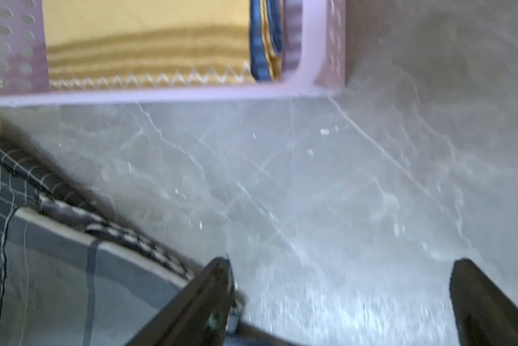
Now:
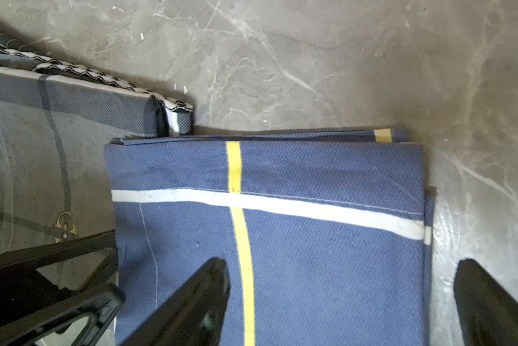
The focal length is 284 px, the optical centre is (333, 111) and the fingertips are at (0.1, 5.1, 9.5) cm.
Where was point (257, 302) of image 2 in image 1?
out of view
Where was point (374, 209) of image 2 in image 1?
out of view
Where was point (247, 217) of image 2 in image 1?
out of view
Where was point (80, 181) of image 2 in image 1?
[104, 341]
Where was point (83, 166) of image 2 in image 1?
[112, 328]
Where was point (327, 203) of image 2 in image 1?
out of view
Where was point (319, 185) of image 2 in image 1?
out of view
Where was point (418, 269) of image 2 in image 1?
out of view
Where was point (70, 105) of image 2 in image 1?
[117, 276]
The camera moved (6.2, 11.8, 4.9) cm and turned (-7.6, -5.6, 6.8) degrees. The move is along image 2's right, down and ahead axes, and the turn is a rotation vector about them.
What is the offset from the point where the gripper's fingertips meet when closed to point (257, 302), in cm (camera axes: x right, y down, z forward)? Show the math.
In image 1: out of view, so can't triangulate
Depth by eye ≈ 17.8 cm
Right of the camera ≈ -4.8 cm
Down from the camera ≈ 11.2 cm
Offset = (right, down, depth) - fingertips = (-4.8, 11.2, 17.8) - (0.1, 5.1, 9.5) = (-4.9, 6.1, 8.3) cm
Would the fingertips close on that exact spot? no
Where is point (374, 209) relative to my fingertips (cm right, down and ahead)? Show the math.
In image 1: out of view, so can't triangulate
Depth by eye ≈ 14.2 cm
Right of the camera ≈ 2.1 cm
Down from the camera ≈ 4.6 cm
Offset = (right, down, depth) - fingertips = (2.1, 4.6, 14.2) - (0.1, 5.1, 9.5) = (2.0, -0.5, 4.7) cm
Would the fingertips close on that exact spot? no
